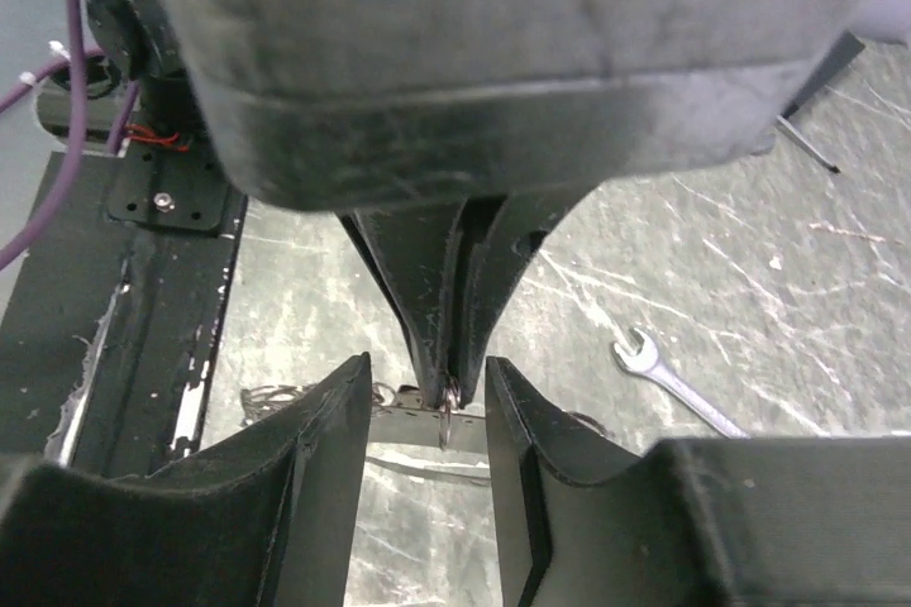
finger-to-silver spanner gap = 290 mm
